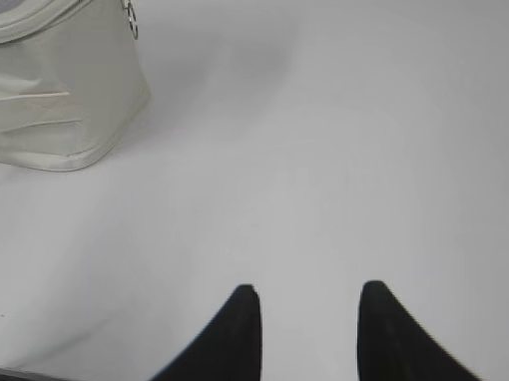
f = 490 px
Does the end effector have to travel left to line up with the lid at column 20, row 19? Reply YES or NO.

YES

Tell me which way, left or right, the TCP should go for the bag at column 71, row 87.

The bag at column 71, row 87? left.

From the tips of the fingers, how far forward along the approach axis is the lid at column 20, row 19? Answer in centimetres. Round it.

Close to 23 cm.

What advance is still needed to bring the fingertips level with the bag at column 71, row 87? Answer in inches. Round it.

10 in from the fingertips.

